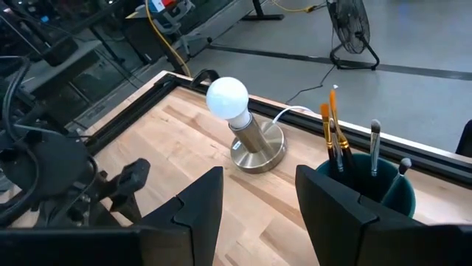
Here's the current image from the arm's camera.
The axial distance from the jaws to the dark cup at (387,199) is 7.4 centimeters.
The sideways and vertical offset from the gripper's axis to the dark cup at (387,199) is 11.5 centimeters to the right and 6.8 centimeters down.
